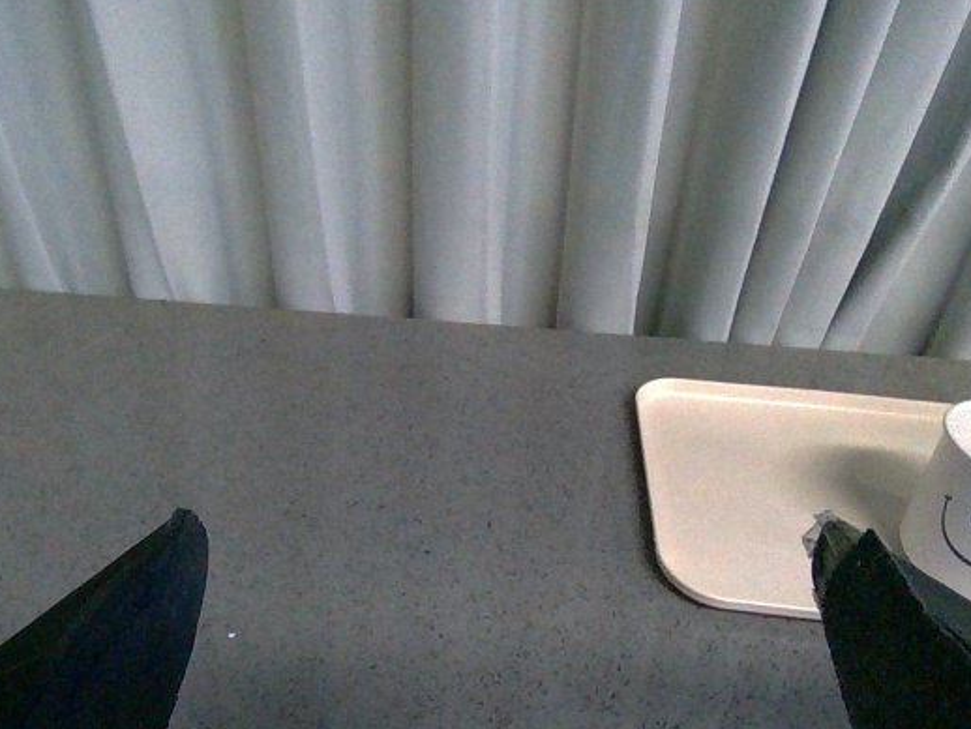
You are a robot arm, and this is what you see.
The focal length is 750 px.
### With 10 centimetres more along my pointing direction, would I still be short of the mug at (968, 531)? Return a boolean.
True

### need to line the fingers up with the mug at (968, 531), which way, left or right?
Right.

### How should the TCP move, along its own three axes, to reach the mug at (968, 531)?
26.5 centimetres right, 18.7 centimetres down, 21.3 centimetres forward.

